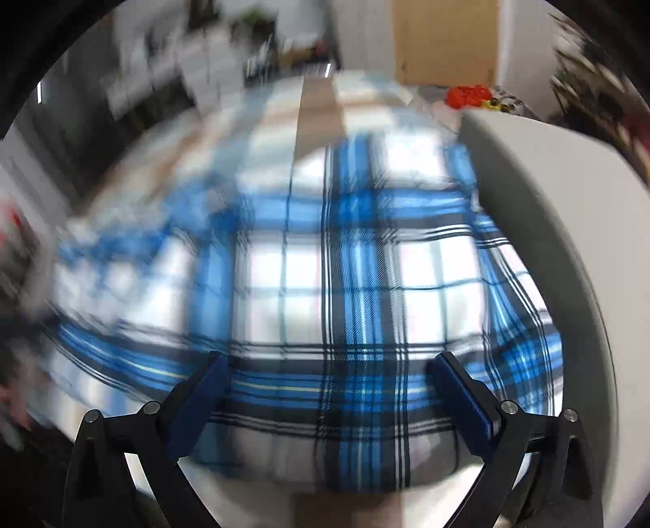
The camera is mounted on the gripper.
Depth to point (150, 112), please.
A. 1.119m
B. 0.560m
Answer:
A
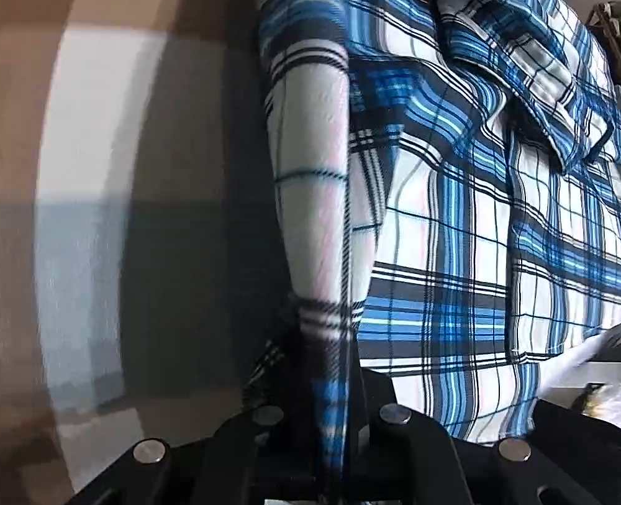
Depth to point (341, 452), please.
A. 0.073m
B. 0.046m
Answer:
A
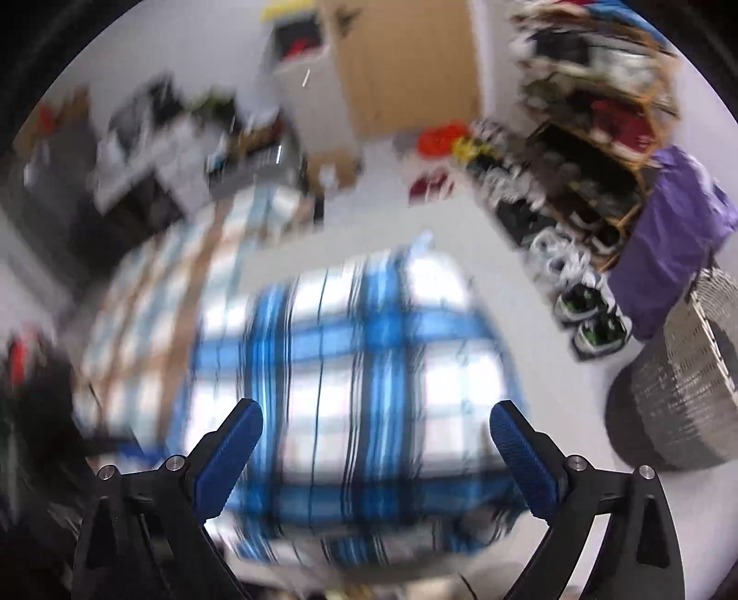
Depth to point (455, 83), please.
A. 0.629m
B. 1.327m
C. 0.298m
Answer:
B
